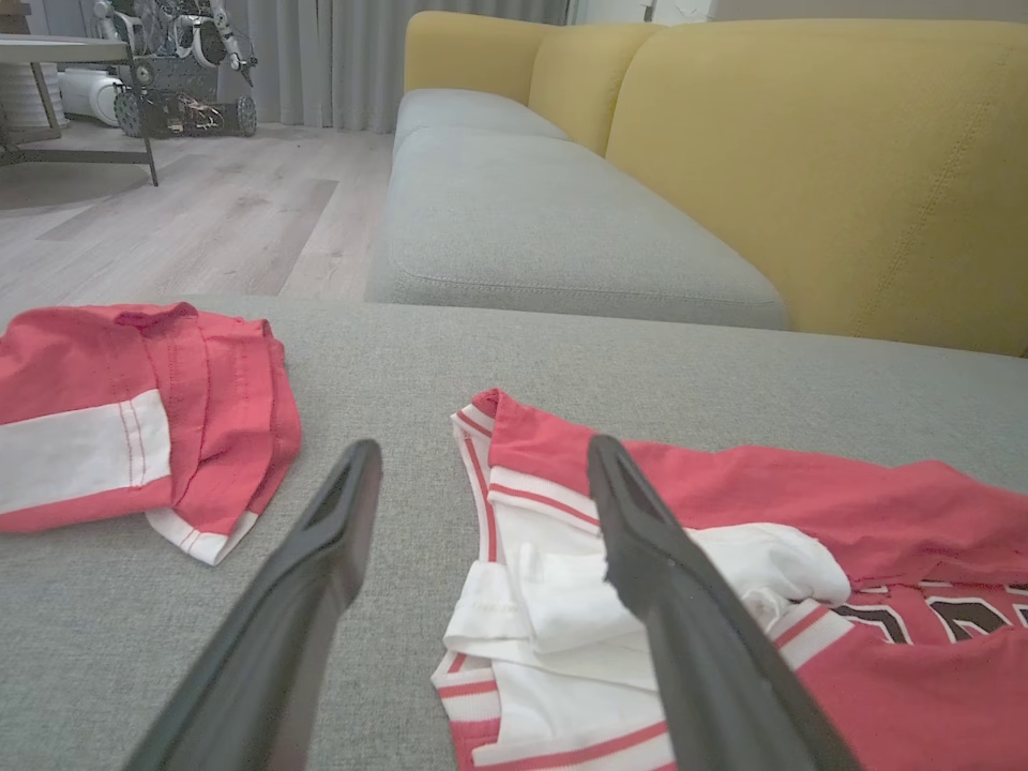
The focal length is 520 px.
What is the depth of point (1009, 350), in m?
0.68
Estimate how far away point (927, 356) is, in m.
0.48
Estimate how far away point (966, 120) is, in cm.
53.5
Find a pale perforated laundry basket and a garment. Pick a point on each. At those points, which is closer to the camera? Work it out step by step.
Pale perforated laundry basket: at (16, 92), depth: about 223.0 cm
Garment: at (117, 413), depth: about 23.5 cm
Comparison: 23.5 < 223.0
Closer: garment
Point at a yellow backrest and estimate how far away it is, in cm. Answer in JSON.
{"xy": [906, 156], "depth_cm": 58.6}
